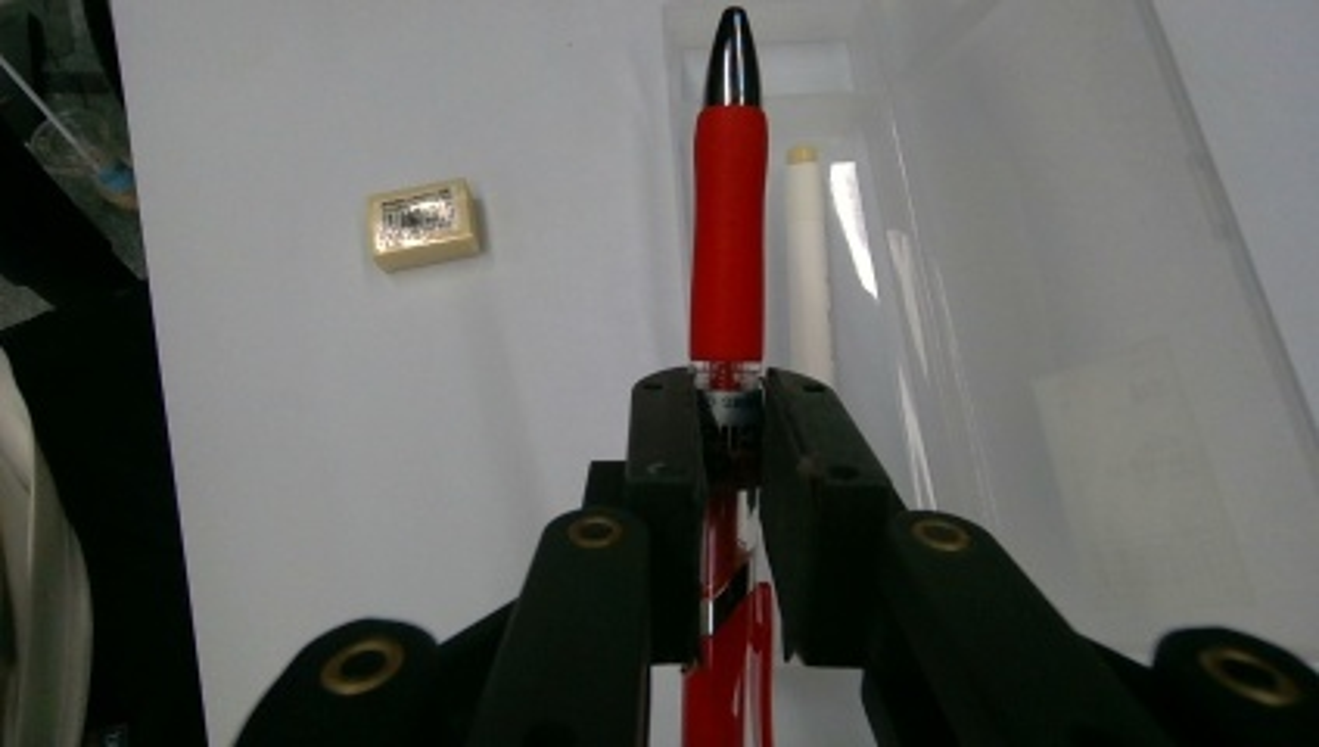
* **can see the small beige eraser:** Yes
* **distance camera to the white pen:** 22.0 cm
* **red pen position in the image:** (726,234)
